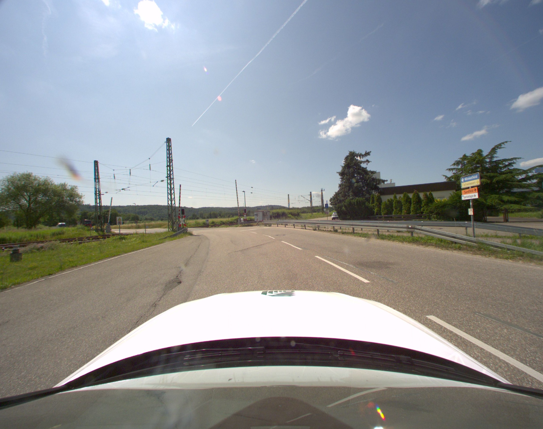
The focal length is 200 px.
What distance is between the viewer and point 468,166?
32.6 m

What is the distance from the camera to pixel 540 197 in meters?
28.7

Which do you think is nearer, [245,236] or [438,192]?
[245,236]

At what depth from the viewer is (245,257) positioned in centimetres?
745

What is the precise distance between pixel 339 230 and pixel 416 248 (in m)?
8.32

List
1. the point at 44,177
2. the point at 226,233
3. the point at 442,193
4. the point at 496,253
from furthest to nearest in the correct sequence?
1. the point at 44,177
2. the point at 442,193
3. the point at 226,233
4. the point at 496,253

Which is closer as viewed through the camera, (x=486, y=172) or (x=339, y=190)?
(x=339, y=190)

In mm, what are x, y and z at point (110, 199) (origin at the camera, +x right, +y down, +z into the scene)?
(-25660, -2055, 31620)

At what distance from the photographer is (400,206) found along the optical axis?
849 inches

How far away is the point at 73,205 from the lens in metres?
44.7

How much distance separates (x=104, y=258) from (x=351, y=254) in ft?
33.9

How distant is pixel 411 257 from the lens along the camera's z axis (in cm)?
657

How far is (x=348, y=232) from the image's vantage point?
537 inches

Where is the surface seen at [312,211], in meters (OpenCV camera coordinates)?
(12.98, -0.70, 71.84)

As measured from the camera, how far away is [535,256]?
5715mm

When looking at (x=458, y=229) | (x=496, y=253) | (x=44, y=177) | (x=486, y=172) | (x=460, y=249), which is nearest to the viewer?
(x=496, y=253)

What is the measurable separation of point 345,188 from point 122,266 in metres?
27.3

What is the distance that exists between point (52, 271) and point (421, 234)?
14934 mm

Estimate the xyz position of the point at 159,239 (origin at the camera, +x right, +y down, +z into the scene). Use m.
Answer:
(-9.11, 2.01, 16.06)

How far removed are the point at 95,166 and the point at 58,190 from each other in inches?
908

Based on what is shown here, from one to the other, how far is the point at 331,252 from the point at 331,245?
1660 mm

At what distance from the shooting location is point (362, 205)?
24316mm

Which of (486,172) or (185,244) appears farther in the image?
(486,172)
